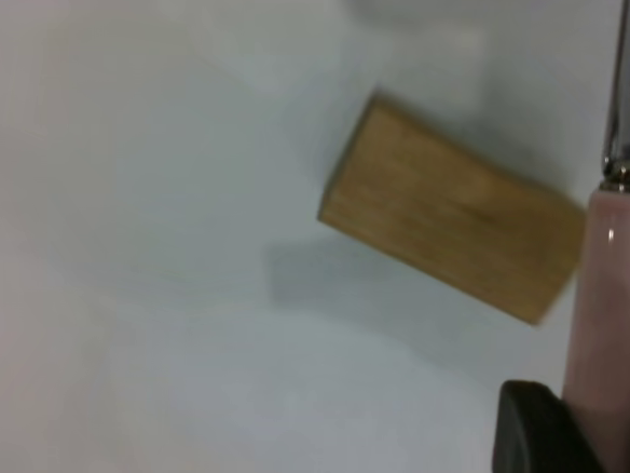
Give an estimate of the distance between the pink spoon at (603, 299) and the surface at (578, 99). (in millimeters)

84

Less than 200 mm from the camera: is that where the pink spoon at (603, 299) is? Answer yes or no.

Yes

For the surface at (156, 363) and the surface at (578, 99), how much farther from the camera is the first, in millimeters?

36

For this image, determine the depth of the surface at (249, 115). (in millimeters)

181

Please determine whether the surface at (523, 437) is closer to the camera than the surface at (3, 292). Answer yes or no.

Yes

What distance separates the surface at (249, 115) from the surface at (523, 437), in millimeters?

113

